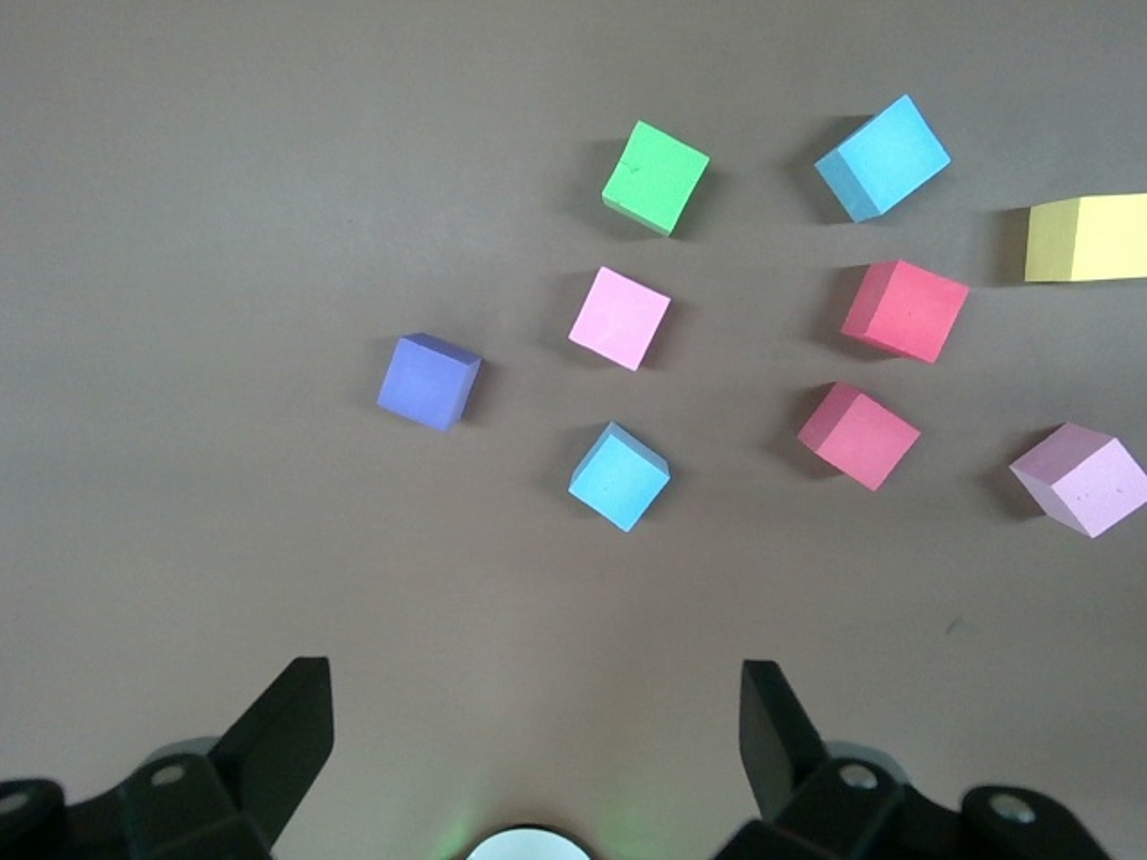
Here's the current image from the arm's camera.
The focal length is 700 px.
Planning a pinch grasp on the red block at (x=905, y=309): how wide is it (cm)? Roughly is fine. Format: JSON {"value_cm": 7}
